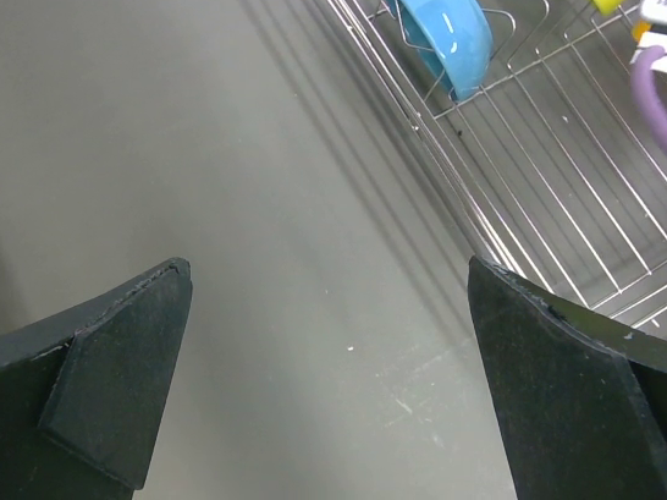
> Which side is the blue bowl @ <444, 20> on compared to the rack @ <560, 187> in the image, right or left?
left
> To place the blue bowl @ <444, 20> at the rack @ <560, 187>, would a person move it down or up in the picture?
down
